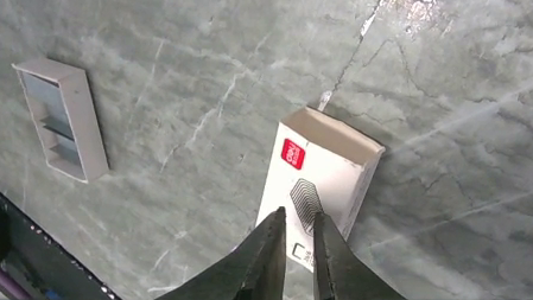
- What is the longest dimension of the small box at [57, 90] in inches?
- 2.3 inches
